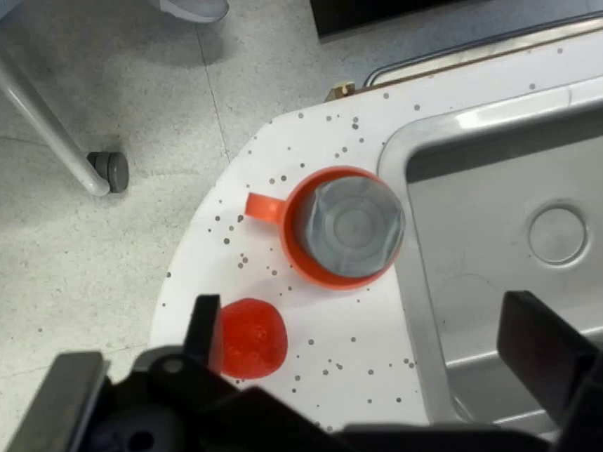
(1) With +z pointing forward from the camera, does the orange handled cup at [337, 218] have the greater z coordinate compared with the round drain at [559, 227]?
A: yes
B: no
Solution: B
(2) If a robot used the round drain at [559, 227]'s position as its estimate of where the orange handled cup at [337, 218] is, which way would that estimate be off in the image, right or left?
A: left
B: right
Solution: B
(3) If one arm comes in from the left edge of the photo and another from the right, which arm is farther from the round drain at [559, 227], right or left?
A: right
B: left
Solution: B
